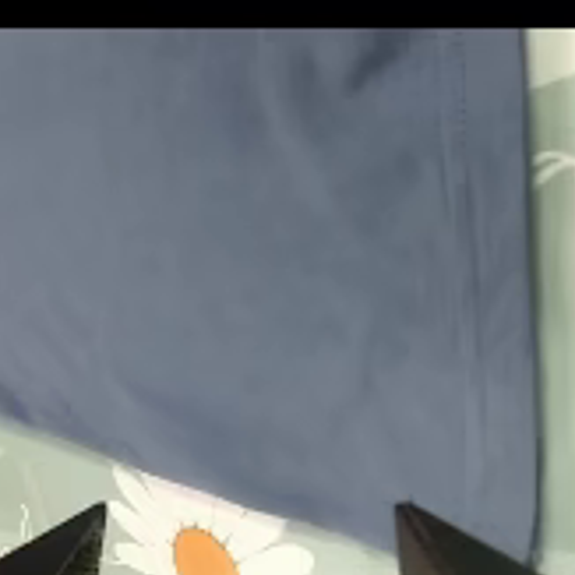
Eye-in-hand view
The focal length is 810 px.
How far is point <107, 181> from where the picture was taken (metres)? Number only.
0.310

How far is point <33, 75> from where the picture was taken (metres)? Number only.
0.326

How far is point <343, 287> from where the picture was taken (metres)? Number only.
0.247

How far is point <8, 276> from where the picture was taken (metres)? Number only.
0.373

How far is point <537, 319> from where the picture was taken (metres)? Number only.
0.210

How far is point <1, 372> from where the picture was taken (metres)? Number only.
0.398

